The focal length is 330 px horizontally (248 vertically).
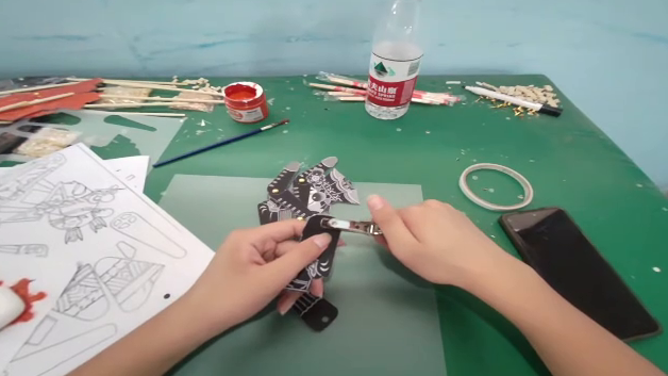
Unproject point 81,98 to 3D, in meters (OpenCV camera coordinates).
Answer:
(-0.358, -0.171, 0.492)

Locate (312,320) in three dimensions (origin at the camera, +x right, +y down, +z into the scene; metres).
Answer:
(-0.017, 0.151, 0.308)

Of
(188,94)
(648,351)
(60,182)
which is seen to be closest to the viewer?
(648,351)

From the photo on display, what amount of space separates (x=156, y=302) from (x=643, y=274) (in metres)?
0.48

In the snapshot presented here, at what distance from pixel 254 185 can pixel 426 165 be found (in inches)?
8.59

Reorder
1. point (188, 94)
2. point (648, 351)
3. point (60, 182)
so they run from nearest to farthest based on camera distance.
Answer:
point (648, 351)
point (60, 182)
point (188, 94)

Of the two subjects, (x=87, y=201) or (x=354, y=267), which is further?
(x=87, y=201)

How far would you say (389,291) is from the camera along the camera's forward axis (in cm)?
32.3

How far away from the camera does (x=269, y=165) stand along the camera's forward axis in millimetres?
425

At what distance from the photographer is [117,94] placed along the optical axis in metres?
0.51

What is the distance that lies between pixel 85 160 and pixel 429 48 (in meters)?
0.57

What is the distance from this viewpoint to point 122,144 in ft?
1.48

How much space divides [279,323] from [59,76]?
0.60 meters

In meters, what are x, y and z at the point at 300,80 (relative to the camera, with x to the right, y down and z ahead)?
(-0.055, -0.237, 0.541)

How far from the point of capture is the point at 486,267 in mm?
256

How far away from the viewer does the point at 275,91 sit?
1.723ft

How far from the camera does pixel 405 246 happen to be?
26.5cm

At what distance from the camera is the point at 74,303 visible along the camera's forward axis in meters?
0.33

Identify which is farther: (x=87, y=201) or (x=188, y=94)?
(x=188, y=94)

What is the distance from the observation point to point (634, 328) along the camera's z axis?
293 mm

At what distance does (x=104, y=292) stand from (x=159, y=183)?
154 millimetres

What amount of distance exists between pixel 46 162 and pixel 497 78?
70.5cm
